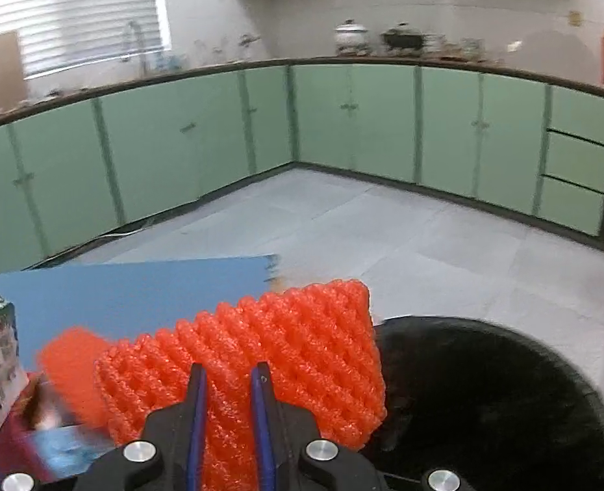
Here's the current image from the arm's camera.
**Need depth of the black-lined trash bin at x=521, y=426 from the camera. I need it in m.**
0.37 m

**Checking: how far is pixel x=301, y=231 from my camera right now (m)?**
1.90 m

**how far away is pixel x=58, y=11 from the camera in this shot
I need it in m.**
1.72 m

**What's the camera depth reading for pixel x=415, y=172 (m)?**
2.26 m

